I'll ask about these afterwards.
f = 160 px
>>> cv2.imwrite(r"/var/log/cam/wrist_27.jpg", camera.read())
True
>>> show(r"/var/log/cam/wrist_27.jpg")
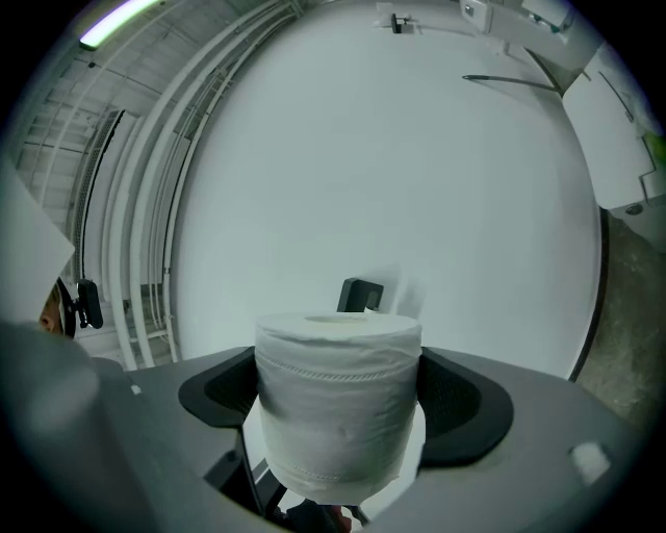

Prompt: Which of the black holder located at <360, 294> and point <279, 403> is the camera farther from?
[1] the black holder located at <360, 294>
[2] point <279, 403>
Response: [1] the black holder located at <360, 294>

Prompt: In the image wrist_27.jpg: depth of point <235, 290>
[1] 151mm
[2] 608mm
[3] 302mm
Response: [2] 608mm

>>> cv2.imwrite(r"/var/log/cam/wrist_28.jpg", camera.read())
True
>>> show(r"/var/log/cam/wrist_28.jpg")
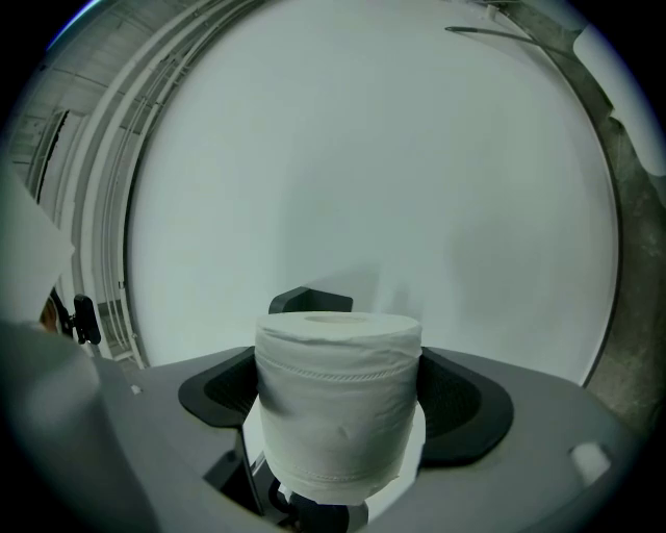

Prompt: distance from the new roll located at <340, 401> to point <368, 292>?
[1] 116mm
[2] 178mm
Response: [2] 178mm

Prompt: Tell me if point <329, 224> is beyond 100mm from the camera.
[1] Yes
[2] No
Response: [1] Yes

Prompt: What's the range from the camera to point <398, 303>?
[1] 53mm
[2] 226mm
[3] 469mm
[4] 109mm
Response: [2] 226mm

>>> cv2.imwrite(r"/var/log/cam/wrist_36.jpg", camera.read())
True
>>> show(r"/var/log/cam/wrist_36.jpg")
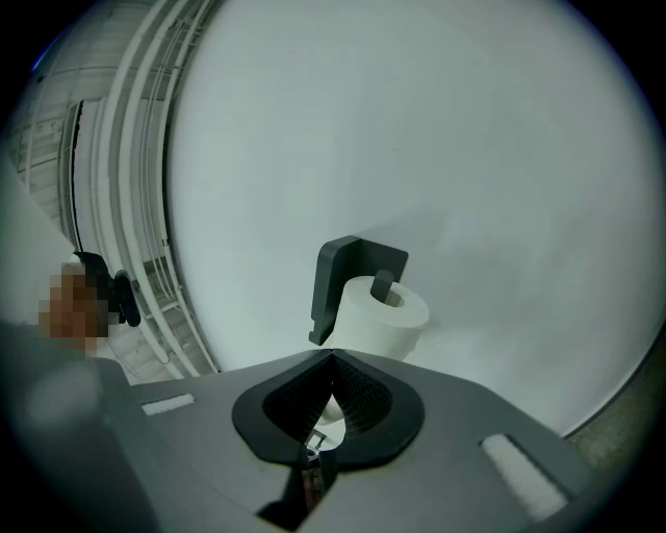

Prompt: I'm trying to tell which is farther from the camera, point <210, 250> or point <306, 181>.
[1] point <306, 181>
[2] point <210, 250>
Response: [2] point <210, 250>

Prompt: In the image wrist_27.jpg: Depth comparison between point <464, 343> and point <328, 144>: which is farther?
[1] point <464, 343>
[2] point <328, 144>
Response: [2] point <328, 144>

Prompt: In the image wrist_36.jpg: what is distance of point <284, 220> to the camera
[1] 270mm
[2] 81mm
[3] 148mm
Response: [1] 270mm

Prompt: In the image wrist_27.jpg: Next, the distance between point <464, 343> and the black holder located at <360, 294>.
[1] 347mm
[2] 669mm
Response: [1] 347mm

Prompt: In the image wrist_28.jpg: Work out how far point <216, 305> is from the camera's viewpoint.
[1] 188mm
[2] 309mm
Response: [2] 309mm

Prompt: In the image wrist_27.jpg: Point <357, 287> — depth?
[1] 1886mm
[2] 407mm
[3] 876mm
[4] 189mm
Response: [2] 407mm

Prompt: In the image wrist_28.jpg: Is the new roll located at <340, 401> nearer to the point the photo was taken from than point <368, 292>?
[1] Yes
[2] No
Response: [1] Yes

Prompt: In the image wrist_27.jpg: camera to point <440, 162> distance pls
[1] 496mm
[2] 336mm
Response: [2] 336mm

